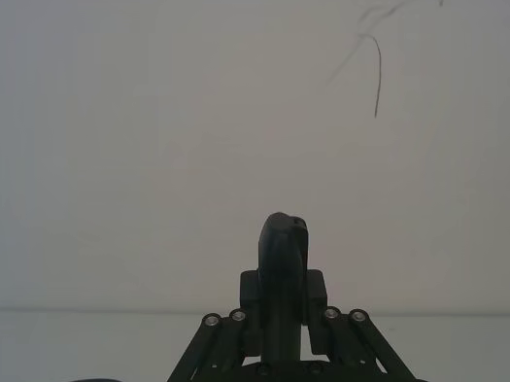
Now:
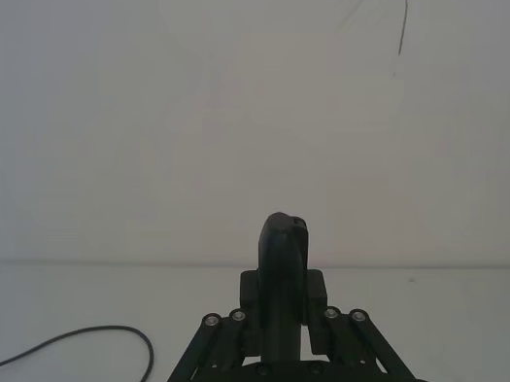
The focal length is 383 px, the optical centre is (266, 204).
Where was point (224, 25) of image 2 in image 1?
[214, 86]
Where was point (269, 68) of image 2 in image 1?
[256, 125]
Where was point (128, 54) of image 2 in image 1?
[122, 111]
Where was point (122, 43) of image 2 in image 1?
[116, 100]
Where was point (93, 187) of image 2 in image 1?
[83, 235]
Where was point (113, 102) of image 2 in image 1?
[105, 154]
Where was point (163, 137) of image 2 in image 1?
[153, 187]
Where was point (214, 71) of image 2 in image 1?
[203, 127]
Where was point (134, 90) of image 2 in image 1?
[126, 144]
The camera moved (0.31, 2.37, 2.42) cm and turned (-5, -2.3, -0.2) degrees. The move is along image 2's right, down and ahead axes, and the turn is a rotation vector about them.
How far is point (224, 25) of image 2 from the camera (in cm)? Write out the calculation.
In image 1: (214, 86)
Lens distortion: small
Without the rotation = (214, 86) rotated by (5, 2.3, 0.2) degrees = (229, 49)
Disparity in y = 49 − 25 = 24 px
Pixels from centre = 49 − 204 = -155 px
Depth = (focal length × move down − pixels from centre × move ahead) / disparity = (383 × 2.37 − (-155) × 2.42) / 24 = (907.71 − (-375.1)) / 24 = 1282.81 / 24 = 53.5 cm
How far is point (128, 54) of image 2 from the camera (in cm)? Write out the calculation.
In image 1: (122, 111)
Lens distortion: small
Without the rotation = (122, 111) rotated by (5, 2.3, 0.2) degrees = (136, 76)
Disparity in y = 76 − 54 = 22 px
Pixels from centre = 76 − 204 = -128 px
Depth = (focal length × move down − pixels from centre × move ahead) / disparity = (383 × 2.37 − (-128) × 2.42) / 22 = (907.71 − (-309.76)) / 22 = 1217.47 / 22 = 55.3 cm
